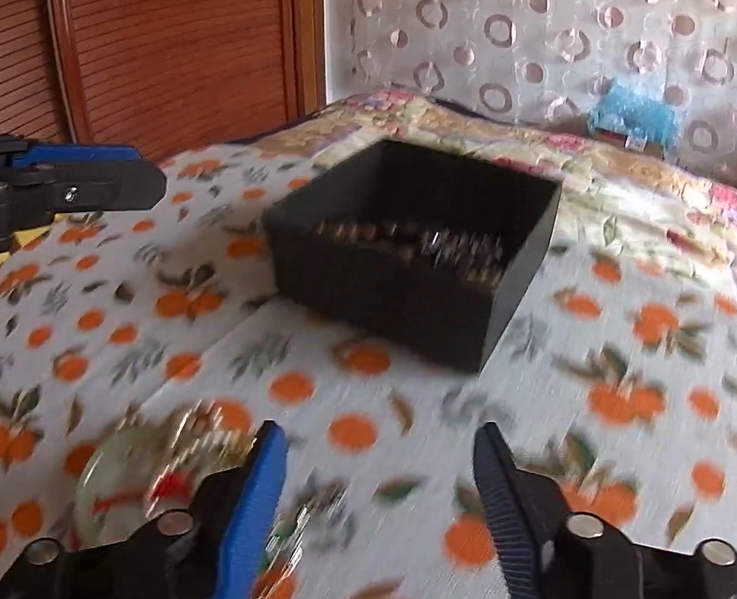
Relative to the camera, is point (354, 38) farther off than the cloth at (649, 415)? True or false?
true
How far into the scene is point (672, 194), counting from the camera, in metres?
1.019
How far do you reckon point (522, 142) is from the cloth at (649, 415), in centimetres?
118.7
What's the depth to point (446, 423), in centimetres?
20.1
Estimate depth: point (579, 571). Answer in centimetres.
6.4
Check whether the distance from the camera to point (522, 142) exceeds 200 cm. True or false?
false
